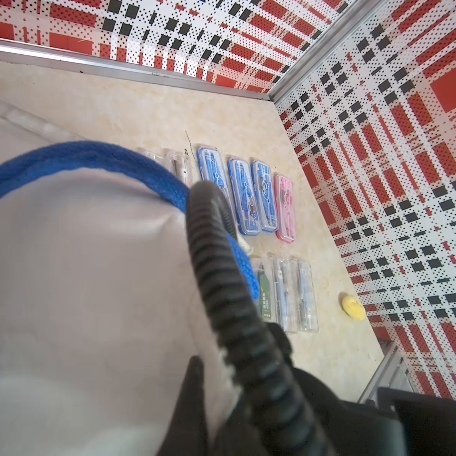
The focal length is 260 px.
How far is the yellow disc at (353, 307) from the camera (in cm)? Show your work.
Actual size ~ 6.7 cm
Edge pixels: (344, 297), (363, 319)
Size in the image = sqrt((363 - 344)**2 + (319 - 297)**2) = 29 px
Depth = focal length * actual size / size in the image = 260 * 6.7 / 29 = 60.1 cm
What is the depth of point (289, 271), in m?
0.540
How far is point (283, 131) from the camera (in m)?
0.736
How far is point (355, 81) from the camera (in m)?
0.644
